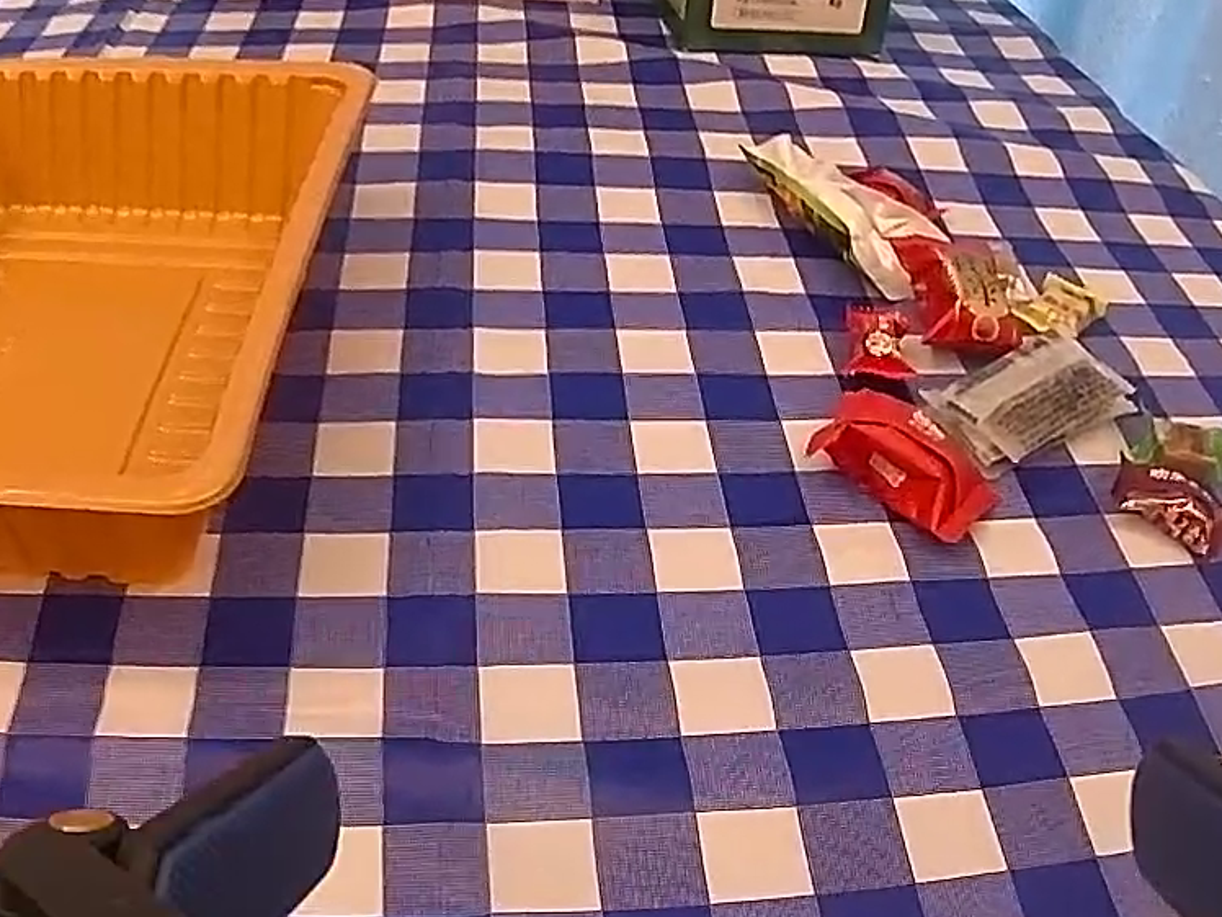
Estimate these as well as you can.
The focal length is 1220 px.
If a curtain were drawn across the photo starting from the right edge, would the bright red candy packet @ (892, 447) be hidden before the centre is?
Yes
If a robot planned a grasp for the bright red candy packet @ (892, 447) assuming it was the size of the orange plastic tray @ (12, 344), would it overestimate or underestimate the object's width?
Overestimate
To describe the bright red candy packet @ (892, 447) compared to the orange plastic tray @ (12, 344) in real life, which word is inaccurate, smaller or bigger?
Bigger
